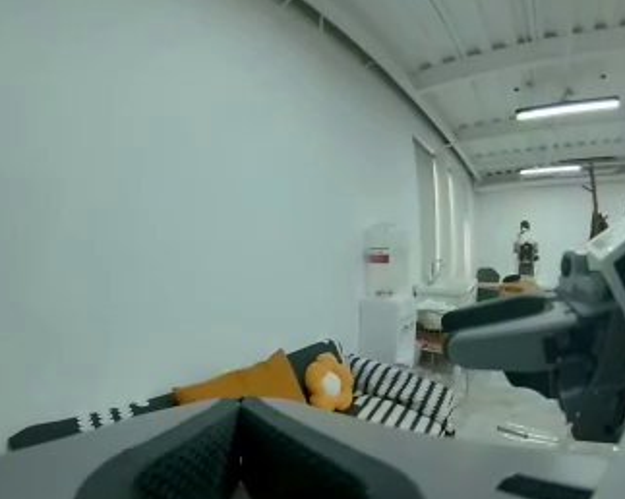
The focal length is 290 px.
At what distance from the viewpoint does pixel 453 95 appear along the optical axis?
306.1cm

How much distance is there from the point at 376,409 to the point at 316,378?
35.0 centimetres

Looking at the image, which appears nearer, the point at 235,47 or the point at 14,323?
the point at 14,323

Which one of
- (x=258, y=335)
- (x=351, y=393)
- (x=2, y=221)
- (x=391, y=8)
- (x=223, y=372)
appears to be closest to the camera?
(x=2, y=221)

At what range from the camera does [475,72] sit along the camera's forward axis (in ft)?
8.392

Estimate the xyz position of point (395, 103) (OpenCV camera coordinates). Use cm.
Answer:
(93.0, -154.0, 300.1)

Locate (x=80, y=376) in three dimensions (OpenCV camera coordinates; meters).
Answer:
(-0.705, 0.405, 0.673)

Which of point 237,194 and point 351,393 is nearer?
point 237,194

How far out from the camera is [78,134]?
70.9cm

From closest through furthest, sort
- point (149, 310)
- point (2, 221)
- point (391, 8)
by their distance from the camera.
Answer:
point (2, 221) → point (149, 310) → point (391, 8)

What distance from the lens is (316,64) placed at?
1861 millimetres

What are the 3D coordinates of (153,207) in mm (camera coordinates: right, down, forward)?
(-555, -155, 924)

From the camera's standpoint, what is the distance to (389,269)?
2.000 m

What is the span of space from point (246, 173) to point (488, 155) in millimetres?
4546

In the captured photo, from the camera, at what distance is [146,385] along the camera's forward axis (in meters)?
0.848

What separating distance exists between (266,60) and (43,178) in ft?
4.278

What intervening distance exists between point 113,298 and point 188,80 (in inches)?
37.10

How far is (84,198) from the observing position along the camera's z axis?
2.381ft

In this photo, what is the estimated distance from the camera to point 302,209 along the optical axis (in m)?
1.600

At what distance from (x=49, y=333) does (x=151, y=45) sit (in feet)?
3.783

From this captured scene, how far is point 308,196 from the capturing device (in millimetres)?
1650

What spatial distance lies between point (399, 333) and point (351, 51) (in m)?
2.311

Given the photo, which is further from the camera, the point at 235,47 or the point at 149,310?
the point at 235,47
